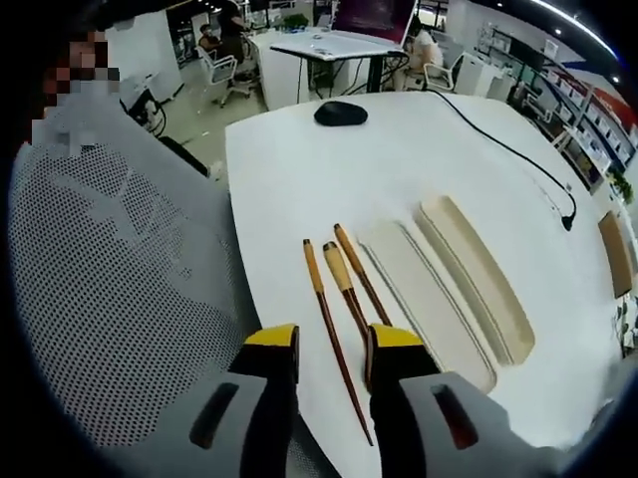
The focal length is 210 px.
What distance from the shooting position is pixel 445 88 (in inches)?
61.37

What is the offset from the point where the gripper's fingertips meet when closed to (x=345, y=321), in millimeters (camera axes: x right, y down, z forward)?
(4, 28, 59)

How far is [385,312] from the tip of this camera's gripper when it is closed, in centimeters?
7.7

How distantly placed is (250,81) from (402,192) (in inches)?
124.62

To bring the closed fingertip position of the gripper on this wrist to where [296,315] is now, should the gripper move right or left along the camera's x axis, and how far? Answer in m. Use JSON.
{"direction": "left", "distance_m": 0.043}

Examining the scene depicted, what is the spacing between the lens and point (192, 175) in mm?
221

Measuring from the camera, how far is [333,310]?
192 mm

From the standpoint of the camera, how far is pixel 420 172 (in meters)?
0.289

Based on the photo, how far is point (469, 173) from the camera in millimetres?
295

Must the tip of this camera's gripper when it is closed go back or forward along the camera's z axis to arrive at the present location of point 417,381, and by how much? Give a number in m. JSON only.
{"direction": "back", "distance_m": 0.075}

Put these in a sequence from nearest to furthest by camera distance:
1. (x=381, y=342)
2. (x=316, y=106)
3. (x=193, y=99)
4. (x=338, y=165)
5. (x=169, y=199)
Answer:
(x=381, y=342) → (x=169, y=199) → (x=338, y=165) → (x=316, y=106) → (x=193, y=99)

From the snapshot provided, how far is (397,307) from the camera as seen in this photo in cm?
19.1

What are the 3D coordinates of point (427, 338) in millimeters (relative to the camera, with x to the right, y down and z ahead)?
(96, 104, 173)

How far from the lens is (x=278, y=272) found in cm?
21.3

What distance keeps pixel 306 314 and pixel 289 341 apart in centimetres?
10.7

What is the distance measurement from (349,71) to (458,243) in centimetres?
220.2

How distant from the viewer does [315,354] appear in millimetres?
170

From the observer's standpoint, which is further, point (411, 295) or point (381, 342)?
point (411, 295)

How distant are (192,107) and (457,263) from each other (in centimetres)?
350.0

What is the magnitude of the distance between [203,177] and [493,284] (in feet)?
1.288

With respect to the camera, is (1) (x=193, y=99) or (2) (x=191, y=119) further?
(1) (x=193, y=99)

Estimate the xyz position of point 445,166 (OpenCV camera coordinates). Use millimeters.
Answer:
(191, -109, 300)

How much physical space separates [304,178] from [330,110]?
168mm

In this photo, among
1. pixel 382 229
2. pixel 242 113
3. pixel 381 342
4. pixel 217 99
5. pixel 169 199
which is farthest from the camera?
pixel 217 99

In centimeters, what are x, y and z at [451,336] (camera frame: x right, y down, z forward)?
(12.4, 10.6, 17.1)

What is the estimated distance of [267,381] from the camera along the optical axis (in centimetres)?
6.0

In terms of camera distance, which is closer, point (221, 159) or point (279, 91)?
point (221, 159)
